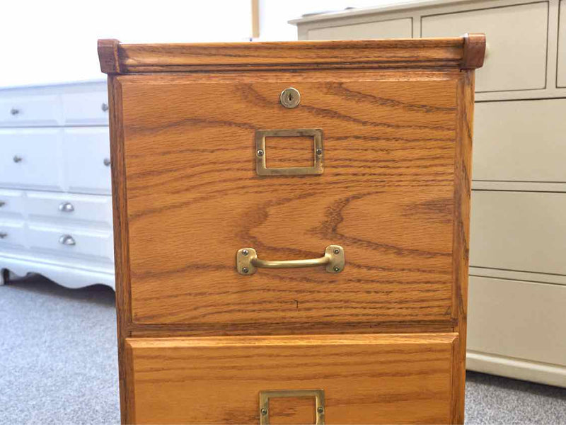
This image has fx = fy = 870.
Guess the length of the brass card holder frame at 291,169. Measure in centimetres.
7.7
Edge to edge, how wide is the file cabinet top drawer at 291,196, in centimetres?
39.9
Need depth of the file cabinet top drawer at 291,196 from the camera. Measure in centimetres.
99.1
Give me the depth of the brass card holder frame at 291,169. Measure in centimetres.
98.4
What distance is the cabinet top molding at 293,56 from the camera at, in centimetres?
97.9
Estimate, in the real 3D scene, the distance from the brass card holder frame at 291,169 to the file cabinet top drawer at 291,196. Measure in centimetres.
3.1
